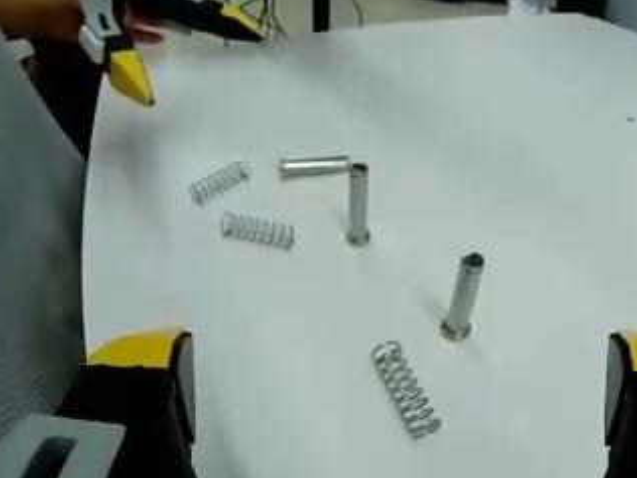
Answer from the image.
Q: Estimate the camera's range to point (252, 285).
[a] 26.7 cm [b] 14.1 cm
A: a
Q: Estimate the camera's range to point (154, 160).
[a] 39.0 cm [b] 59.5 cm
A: a
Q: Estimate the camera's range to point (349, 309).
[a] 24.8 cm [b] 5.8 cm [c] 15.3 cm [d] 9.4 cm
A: a
